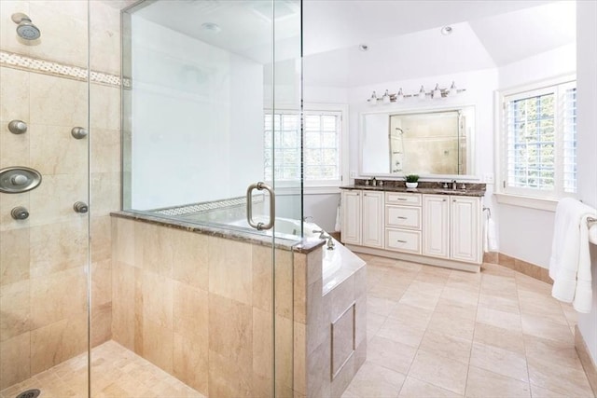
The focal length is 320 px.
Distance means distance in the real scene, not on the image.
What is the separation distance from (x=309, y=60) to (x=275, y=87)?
102 inches

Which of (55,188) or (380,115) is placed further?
(380,115)

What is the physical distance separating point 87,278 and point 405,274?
9.56ft

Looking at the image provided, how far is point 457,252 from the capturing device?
353cm

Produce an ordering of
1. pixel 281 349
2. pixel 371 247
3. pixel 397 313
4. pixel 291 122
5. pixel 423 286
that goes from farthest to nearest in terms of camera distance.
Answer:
pixel 371 247, pixel 423 286, pixel 397 313, pixel 291 122, pixel 281 349

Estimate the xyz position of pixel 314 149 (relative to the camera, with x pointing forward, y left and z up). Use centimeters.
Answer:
(461, -24, 72)

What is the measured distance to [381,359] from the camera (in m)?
1.97

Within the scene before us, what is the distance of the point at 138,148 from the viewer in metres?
2.18

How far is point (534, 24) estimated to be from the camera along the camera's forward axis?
287 cm

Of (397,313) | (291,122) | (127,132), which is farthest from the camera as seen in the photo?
(397,313)

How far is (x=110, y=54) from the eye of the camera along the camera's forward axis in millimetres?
2020

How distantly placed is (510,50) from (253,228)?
341 cm

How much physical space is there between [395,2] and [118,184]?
2179mm

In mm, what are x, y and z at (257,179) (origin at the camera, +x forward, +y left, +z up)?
(1801, 230, 111)

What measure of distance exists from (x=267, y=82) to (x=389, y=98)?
119 inches

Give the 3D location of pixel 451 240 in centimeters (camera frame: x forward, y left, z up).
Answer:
(355, -171, -47)

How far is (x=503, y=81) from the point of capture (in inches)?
140

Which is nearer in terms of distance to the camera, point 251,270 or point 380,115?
point 251,270

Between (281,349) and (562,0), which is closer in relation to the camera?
(281,349)

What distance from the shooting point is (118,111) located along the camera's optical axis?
6.80 feet

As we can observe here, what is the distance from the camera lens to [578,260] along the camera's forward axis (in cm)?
149

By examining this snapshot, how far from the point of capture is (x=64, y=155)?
1807 millimetres

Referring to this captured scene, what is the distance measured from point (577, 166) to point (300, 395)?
2057mm
